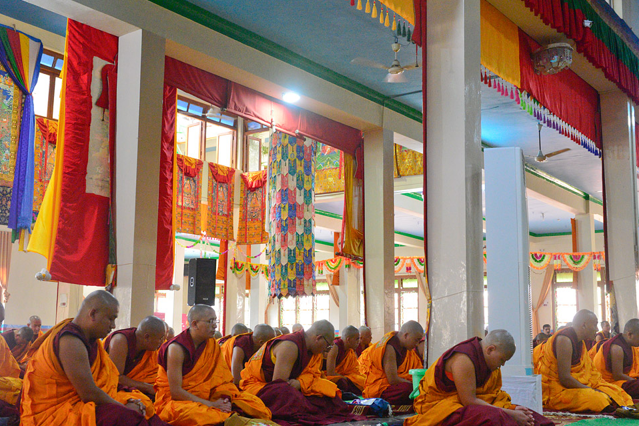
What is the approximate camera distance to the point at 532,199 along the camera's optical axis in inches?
622

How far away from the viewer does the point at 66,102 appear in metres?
6.37

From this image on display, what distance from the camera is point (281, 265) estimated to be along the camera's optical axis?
32.1ft

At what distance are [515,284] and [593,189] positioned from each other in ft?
37.8

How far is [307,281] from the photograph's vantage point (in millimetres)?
9929

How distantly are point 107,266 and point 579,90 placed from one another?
241 inches

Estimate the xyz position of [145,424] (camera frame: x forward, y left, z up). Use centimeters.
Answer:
(413, 101, -123)

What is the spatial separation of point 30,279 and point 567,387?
10332 mm

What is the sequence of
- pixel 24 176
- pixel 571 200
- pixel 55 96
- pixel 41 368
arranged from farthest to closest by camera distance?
pixel 571 200
pixel 55 96
pixel 24 176
pixel 41 368

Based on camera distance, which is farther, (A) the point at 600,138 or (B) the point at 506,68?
(A) the point at 600,138

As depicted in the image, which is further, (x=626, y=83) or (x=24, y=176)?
(x=626, y=83)

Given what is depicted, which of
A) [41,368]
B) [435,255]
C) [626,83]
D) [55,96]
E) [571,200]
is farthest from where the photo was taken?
[571,200]

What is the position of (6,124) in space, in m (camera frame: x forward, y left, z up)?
(6.64, 2.93, 0.83)

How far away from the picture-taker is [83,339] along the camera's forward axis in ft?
13.2

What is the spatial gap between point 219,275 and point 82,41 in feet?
36.0

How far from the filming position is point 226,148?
1474 centimetres

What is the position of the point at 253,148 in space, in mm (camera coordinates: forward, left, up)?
(14709, 1388, 1357)

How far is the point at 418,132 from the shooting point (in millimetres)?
10501

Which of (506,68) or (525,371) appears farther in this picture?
(506,68)

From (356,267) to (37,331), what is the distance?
4.44 metres

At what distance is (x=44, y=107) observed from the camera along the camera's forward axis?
10986 millimetres

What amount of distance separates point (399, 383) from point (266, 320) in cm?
1342

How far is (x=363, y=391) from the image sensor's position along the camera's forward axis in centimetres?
724
